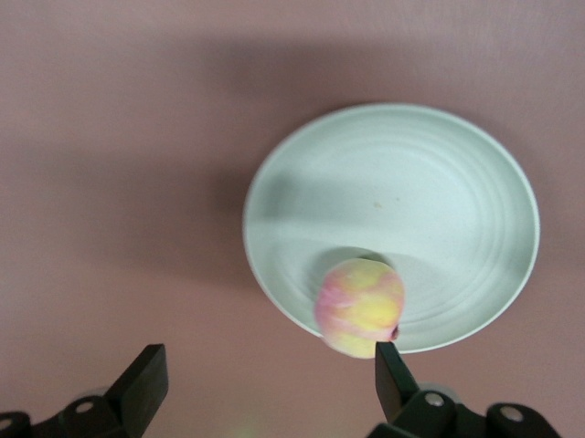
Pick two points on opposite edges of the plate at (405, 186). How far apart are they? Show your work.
Physical span ~ 21.8 cm
Edge pixels: (247, 196), (536, 254)
Apparent span = sqrt((536 - 247)**2 + (254 - 196)**2) = 295 px
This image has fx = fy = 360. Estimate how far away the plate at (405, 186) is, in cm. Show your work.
Depth = focal length * physical span / apparent span = 360 * 21.8 / 295 = 26.6 cm
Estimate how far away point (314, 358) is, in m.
0.377
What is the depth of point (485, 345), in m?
0.318
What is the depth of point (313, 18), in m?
0.235
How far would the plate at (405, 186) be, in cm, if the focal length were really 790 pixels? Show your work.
Depth = focal length * physical span / apparent span = 790 * 21.8 / 295 = 58.4 cm
